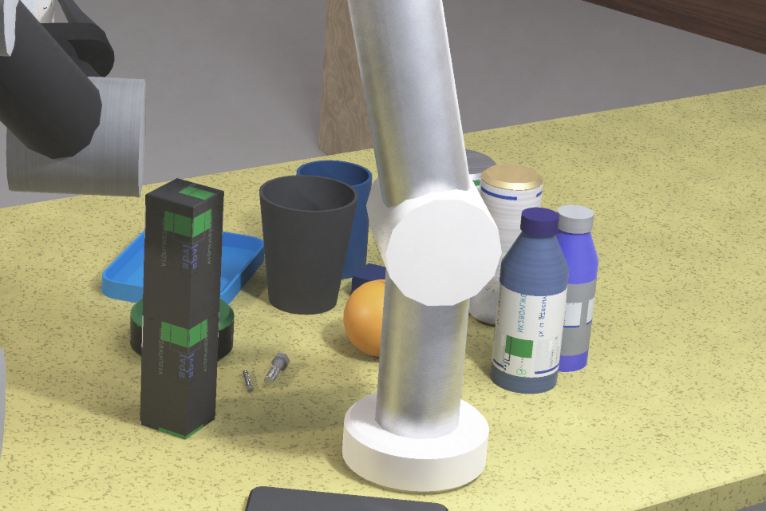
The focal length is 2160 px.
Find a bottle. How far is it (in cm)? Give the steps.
Position in the image: (531, 307)
Edges: (522, 393), (540, 208)
Apparent size = √((540 − 522)² + (393 − 208)²) = 186 px
True size ≈ 15.2 cm
Depth = focal length × true size ÷ apparent size = 2160 × 15.2 ÷ 186 = 176.5 cm
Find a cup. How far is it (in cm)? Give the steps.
Position in the image: (306, 240)
Edges: (308, 175), (308, 314)
Apparent size = 314 − 175 = 139 px
True size ≈ 12.3 cm
Depth = focal length × true size ÷ apparent size = 2160 × 12.3 ÷ 139 = 191.1 cm
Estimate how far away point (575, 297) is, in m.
1.76
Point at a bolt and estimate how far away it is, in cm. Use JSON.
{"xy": [277, 367], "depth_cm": 174.2}
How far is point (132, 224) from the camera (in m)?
2.02
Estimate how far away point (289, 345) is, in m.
1.80
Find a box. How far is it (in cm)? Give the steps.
Position in the image: (181, 306)
Edges: (175, 435), (185, 180)
Apparent size = √((185 − 175)² + (435 − 180)²) = 255 px
True size ≈ 19.7 cm
Depth = focal length × true size ÷ apparent size = 2160 × 19.7 ÷ 255 = 166.9 cm
